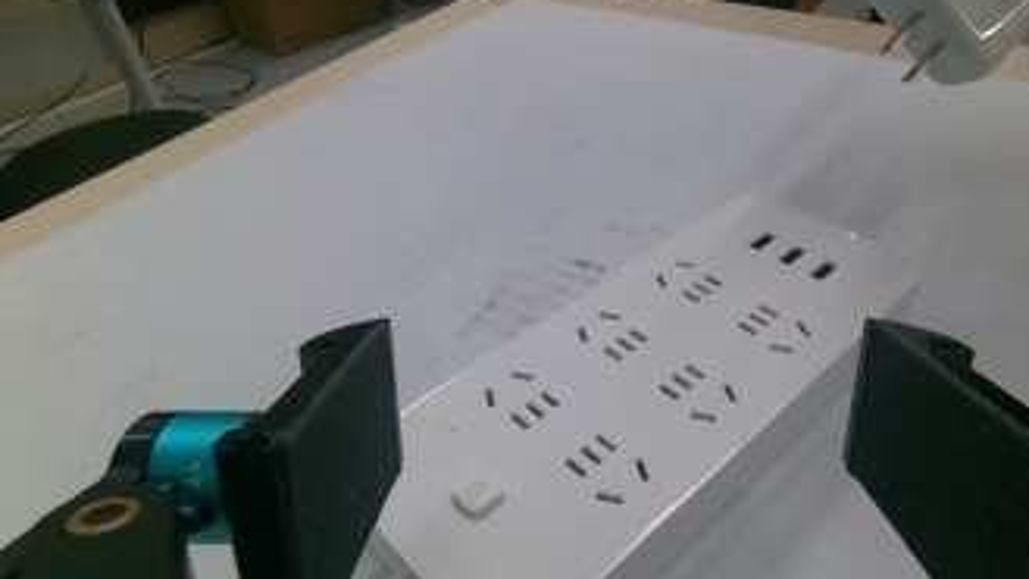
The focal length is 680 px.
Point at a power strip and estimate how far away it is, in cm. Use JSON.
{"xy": [589, 445], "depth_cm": 20.6}
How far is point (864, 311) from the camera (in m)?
0.244
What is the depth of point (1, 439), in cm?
25.9
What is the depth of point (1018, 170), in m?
0.364
